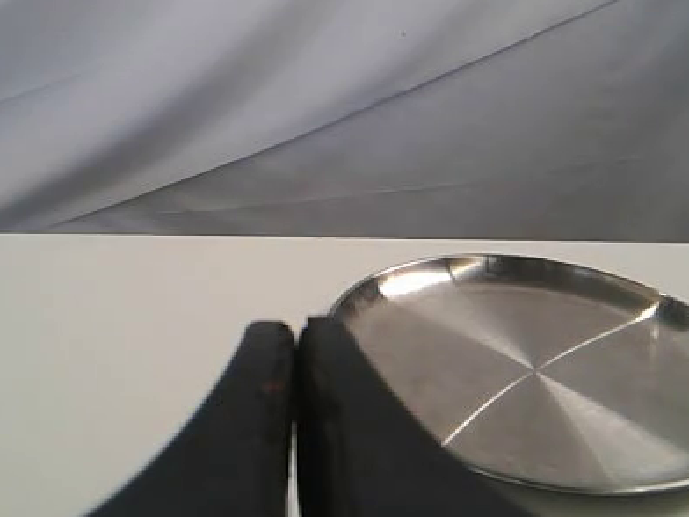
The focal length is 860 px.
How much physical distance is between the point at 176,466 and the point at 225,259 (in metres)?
0.569

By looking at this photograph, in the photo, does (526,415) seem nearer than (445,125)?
Yes

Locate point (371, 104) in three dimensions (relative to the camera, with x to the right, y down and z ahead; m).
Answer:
(0.034, -0.192, 1.070)

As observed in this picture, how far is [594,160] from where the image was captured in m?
1.148

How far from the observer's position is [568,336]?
0.534m

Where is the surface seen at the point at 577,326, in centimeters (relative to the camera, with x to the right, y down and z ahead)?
(14.2, 4.1, 54.8)

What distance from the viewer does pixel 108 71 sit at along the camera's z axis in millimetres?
985

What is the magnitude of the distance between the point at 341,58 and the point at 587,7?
0.304 metres

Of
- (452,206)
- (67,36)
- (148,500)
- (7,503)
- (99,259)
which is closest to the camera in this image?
(148,500)

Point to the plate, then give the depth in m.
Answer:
(575, 373), 0.501 m

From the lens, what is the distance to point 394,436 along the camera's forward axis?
8.6cm

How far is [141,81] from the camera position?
39.39 inches

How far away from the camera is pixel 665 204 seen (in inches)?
46.65

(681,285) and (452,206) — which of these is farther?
(452,206)

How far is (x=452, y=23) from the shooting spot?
3.403ft

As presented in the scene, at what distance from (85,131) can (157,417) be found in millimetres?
634

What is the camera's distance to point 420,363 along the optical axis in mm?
504

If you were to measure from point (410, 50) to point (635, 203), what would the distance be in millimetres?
377
